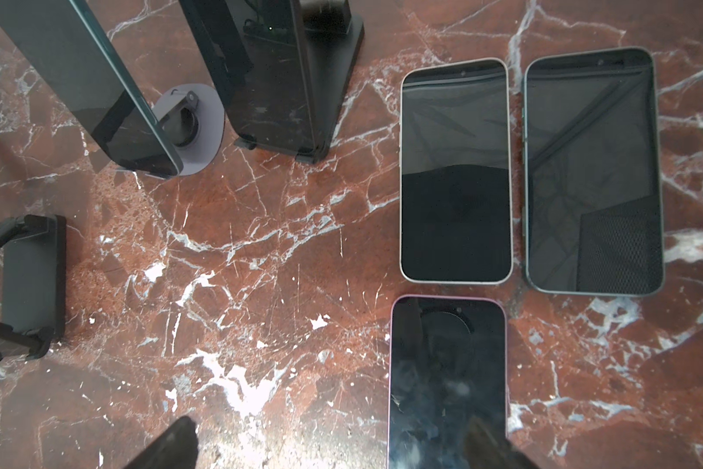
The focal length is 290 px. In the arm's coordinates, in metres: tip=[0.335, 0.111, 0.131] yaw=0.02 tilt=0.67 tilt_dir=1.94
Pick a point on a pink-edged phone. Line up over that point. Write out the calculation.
Pink-edged phone: at (446, 383)
Spot straight below the gripper: (368, 365)
Offset right in the picture: about 0.051 m
Offset up in the picture: about -0.008 m
Picture right, in the arm's axes = (cos(yaw), sin(yaw)) = (cos(0.02), sin(0.02)) = (1.000, 0.020)
Picture up, in the arm's axes = (-sin(yaw), cos(yaw)) = (-0.020, 1.000)
Move = offset right * picture right + offset up * picture up = 0.051 * (1.000, 0.020) + (-0.008) * (-0.020, 1.000) = (0.051, -0.007) m
Goal = tip + move = (0.335, 0.111) + (0.051, -0.007) = (0.386, 0.104) m
Distance to move = sqrt(0.051^2 + (-0.007)^2) = 0.051 m
Lined up before moving (within 0.02 m)? 0.051 >= 0.02, so no
